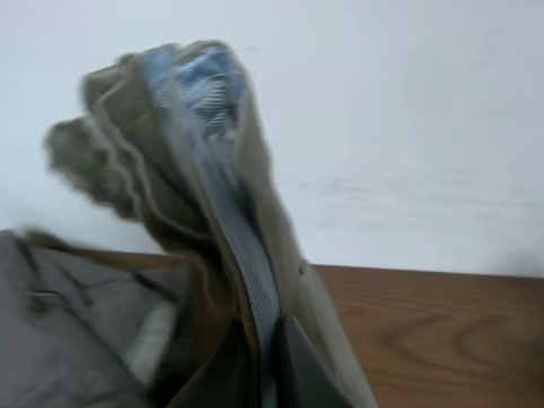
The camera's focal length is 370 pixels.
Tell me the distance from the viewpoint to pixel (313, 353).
71mm, roughly.
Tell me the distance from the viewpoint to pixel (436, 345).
448mm, roughly.
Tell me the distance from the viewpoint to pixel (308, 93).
325mm, roughly.
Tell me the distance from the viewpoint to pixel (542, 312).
505mm, roughly.
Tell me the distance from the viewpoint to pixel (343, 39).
293mm, roughly.
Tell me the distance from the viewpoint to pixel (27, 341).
302mm, roughly.
